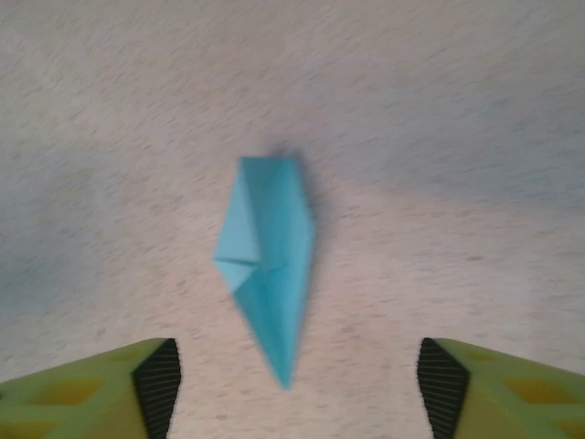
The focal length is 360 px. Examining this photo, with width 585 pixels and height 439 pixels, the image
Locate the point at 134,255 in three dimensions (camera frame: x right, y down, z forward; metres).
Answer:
(-0.153, 0.031, 0.343)

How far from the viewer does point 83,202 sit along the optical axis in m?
0.369

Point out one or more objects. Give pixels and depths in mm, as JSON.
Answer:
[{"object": "paper plane", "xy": [267, 265], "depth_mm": 297}]

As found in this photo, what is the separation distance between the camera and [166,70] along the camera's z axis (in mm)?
403

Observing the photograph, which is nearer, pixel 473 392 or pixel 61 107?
pixel 473 392

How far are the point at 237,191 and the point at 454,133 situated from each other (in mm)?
210

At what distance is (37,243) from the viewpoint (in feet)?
1.192

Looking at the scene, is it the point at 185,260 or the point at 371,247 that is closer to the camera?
the point at 371,247

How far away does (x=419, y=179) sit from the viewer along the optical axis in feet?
1.054

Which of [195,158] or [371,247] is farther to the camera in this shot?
[195,158]

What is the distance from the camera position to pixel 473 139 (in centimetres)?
32.4

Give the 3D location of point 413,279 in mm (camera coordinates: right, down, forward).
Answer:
(100, 47, 297)

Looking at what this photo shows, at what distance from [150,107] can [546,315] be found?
422mm

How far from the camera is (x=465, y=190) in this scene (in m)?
0.312

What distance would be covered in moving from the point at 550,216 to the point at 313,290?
207mm

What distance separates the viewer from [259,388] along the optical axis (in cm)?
29.1

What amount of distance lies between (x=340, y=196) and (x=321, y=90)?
117mm

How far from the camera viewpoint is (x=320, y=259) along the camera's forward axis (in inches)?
12.38
